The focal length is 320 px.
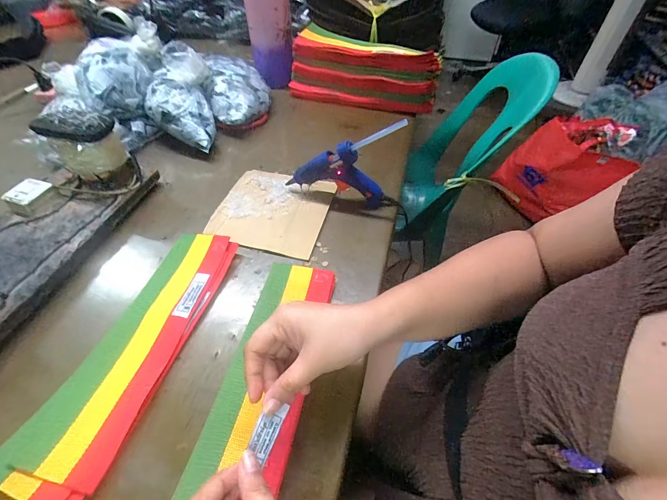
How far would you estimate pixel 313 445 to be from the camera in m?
0.292

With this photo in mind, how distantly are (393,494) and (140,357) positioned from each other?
30.8 cm

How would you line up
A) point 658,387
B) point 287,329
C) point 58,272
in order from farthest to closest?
point 58,272
point 287,329
point 658,387

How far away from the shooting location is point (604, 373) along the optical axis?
0.176 meters

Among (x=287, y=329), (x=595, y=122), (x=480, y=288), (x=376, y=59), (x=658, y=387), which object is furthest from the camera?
(x=595, y=122)

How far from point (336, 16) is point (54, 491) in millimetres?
846

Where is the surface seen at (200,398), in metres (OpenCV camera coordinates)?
(-0.132, 0.146, 0.316)

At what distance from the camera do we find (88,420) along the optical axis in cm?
29.3

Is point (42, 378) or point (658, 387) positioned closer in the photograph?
point (658, 387)

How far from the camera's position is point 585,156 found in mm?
1246

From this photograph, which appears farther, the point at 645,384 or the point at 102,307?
the point at 102,307

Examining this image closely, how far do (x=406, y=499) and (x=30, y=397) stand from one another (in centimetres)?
39.3

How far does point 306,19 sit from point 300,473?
3.072 feet

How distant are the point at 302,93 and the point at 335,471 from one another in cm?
71.0

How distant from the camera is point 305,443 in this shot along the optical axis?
0.954ft

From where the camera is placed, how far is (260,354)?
26.1 cm

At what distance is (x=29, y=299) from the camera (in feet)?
1.168

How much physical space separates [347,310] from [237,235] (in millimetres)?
232

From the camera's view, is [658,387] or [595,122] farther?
[595,122]

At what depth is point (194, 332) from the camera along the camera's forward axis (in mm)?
350

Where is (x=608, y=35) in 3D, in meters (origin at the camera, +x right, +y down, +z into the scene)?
(1.173, -0.920, 1.379)

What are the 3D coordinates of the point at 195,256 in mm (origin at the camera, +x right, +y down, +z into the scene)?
(-179, 8, 408)

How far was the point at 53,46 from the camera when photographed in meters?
0.968
